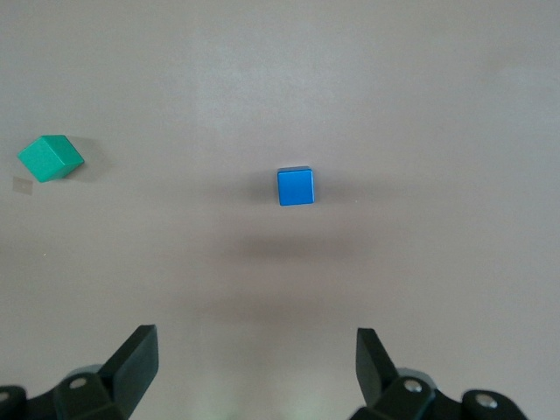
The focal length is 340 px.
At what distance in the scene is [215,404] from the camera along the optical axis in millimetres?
634

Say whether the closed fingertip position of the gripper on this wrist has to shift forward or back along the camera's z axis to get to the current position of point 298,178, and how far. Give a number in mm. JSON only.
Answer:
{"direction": "forward", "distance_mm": 317}

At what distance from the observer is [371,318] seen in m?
0.590

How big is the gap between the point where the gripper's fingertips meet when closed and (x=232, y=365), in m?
0.506

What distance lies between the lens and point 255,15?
0.471 meters

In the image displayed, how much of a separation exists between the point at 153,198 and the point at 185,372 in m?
0.327

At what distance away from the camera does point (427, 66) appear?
1.602ft

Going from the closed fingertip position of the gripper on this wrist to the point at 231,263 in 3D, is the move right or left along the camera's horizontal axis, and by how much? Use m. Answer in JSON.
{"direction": "left", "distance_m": 0.074}

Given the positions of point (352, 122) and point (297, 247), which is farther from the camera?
point (297, 247)

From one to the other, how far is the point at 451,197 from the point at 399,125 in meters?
0.145

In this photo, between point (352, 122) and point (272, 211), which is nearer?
point (352, 122)

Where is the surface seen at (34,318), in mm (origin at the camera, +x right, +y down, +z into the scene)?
(-434, 189, 588)

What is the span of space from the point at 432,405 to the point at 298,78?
0.467m

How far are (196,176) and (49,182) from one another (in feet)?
0.766

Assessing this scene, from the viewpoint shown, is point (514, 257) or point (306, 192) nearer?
point (306, 192)

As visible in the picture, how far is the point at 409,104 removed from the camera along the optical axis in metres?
0.502

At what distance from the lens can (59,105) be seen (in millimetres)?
499

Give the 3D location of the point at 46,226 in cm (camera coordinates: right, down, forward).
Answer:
(-38.3, 2.4, 54.6)

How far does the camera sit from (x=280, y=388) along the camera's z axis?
0.625m

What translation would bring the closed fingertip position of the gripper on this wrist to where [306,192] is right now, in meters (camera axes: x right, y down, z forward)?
(0.046, -0.086, 0.322)

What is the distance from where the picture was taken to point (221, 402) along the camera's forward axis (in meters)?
0.632

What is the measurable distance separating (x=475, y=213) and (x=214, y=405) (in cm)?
57.7

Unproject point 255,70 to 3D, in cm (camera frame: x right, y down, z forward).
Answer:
(-3.9, -20.4, 48.9)

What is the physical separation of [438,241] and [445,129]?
0.180 metres

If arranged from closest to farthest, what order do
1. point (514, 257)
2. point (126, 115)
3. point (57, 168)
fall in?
point (57, 168) → point (126, 115) → point (514, 257)

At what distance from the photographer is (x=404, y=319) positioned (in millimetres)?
591

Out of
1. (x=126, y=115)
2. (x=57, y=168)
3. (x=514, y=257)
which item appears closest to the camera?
(x=57, y=168)
